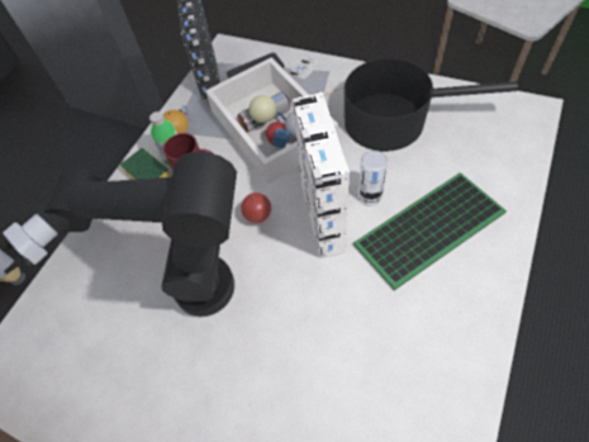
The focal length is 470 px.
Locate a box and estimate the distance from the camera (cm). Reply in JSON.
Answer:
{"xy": [323, 174], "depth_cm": 75.9}

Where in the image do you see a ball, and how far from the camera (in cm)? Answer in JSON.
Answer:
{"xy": [262, 108], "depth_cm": 109.5}

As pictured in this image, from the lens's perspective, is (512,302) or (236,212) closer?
(512,302)

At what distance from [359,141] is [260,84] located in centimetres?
33.1

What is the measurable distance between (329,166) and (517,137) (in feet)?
1.938

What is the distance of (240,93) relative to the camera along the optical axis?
4.066ft

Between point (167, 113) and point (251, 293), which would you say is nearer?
point (251, 293)

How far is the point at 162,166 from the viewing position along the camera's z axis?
3.671 feet

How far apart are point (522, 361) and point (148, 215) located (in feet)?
5.019

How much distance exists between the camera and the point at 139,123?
2461 mm

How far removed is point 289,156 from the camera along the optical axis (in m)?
1.073

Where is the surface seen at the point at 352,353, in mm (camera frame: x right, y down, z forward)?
(107, 247, 886)

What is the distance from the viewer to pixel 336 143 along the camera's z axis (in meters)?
0.791

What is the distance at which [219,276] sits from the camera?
3.110ft

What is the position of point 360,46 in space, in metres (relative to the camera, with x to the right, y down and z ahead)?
(0.377, -1.009, 2.695)

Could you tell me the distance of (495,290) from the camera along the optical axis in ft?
3.058

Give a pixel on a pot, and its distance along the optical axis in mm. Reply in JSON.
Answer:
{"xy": [395, 99], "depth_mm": 1211}

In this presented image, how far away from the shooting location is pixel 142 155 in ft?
3.752

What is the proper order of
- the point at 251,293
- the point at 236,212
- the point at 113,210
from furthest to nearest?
1. the point at 236,212
2. the point at 251,293
3. the point at 113,210

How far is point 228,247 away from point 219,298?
13.7 centimetres
